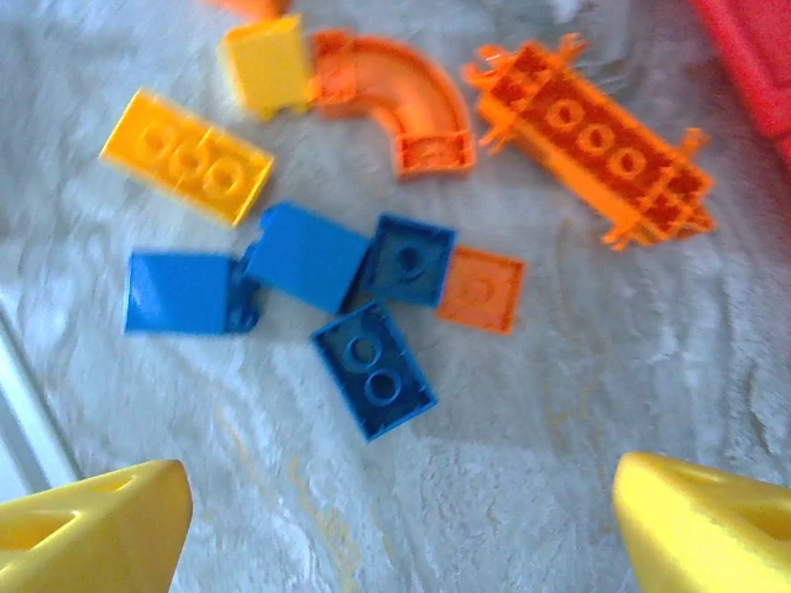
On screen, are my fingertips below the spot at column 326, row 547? No.
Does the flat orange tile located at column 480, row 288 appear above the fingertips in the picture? Yes.
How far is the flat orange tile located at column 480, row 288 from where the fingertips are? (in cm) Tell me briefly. Looks like 12.2 cm.
